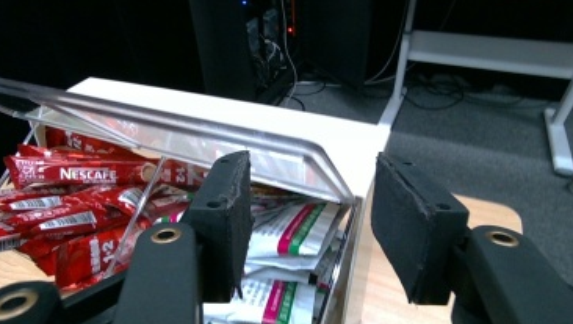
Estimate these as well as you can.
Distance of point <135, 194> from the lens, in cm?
23.1 cm
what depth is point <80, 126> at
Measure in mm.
246 mm
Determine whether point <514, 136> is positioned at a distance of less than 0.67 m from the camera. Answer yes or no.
No
